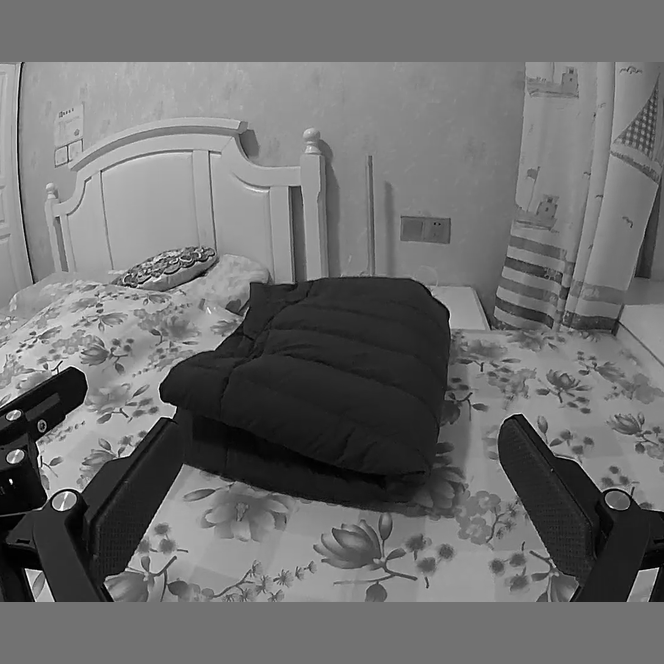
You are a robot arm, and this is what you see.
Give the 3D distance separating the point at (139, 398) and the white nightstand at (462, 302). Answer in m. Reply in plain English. roughly 0.983 m
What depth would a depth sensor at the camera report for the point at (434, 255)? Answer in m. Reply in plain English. It's 1.289 m away.
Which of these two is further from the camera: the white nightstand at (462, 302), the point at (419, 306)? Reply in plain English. The white nightstand at (462, 302), it's more distant.
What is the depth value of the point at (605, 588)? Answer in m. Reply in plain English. About 0.042 m.
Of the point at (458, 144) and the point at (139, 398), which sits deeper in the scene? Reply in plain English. The point at (458, 144) is farther.
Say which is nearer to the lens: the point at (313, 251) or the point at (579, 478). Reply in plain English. The point at (579, 478), it seems.
